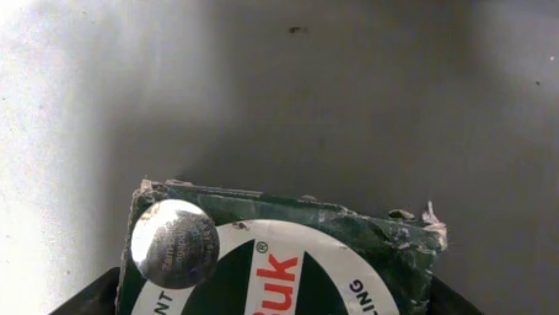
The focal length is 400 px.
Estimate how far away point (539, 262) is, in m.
0.106
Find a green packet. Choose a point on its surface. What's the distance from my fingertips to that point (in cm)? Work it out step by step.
Where the fingertips would meet: at (254, 292), depth ~ 9.5 cm
Green packet: at (308, 302), depth ~ 7.3 cm
Forward = object depth - fingertip depth = 7.3 - 9.5 = -2.2 cm
Right of the fingertips ~ 1.0 cm
Down from the fingertips ~ -0.6 cm
Distance = sqrt(forward**2 + right**2 + down**2) = sqrt((-2.2)**2 + 1.0**2 + (-0.6)**2) = 2.5 cm
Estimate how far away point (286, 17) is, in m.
0.112
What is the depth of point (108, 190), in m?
0.107
